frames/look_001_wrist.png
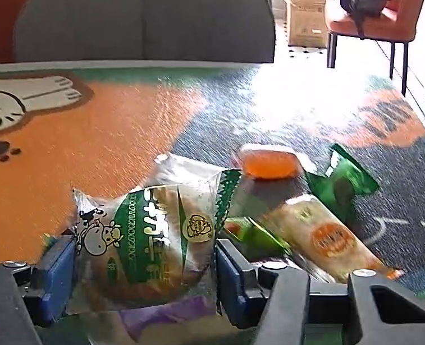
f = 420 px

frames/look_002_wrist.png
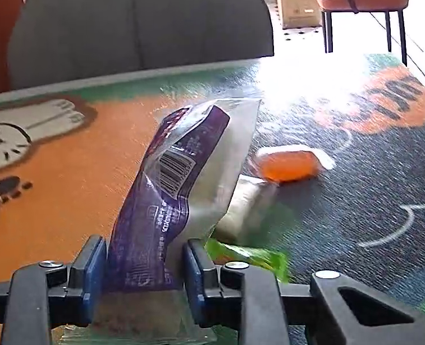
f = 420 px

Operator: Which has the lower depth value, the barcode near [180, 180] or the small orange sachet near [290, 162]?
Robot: barcode
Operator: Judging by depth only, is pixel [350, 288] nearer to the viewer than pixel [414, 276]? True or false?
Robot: true
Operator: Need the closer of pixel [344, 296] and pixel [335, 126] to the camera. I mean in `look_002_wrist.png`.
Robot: pixel [344, 296]
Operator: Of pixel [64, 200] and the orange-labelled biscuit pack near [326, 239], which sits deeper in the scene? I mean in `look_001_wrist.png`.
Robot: pixel [64, 200]
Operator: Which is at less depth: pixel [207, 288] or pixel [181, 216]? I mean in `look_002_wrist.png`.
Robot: pixel [207, 288]
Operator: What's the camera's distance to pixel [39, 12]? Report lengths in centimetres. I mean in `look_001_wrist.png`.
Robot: 68.8
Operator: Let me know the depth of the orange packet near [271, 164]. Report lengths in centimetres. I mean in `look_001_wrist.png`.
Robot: 35.6
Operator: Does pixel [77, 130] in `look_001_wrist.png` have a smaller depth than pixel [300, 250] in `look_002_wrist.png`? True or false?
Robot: false
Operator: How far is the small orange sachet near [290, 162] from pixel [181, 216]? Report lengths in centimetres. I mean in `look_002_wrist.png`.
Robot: 22.3
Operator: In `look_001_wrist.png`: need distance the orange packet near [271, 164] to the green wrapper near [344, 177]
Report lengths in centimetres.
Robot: 6.8
